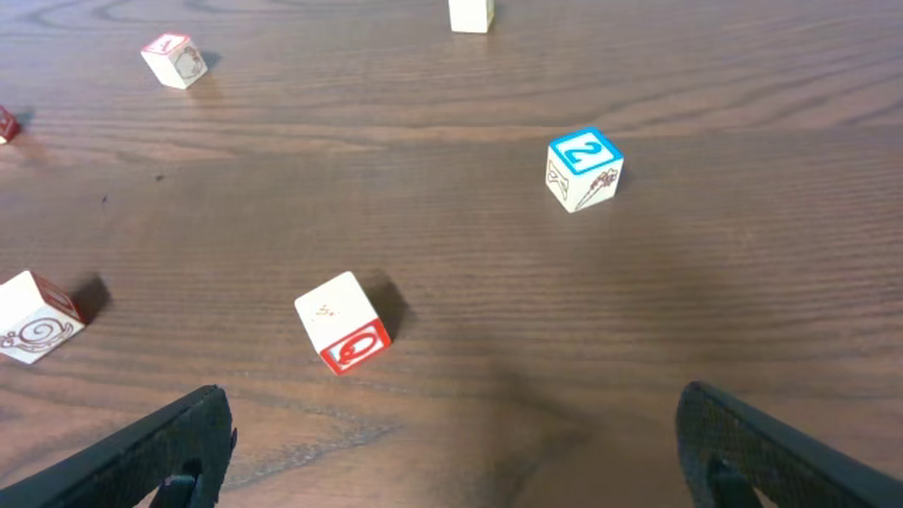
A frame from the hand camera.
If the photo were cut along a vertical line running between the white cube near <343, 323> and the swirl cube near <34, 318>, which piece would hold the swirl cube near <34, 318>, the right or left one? Left
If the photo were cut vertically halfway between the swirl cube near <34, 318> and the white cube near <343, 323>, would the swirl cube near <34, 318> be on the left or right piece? Left
